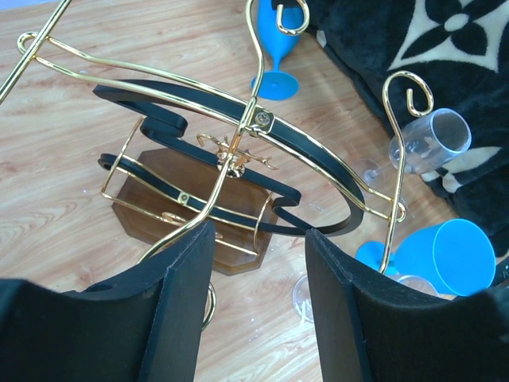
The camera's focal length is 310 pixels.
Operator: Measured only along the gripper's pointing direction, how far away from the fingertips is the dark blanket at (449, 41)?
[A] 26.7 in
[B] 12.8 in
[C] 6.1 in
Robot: B
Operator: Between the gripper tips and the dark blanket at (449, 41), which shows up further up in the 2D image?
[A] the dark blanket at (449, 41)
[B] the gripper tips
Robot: A
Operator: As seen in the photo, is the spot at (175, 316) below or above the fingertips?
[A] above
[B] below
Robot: B
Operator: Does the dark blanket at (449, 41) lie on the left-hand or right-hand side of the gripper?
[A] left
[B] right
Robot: B
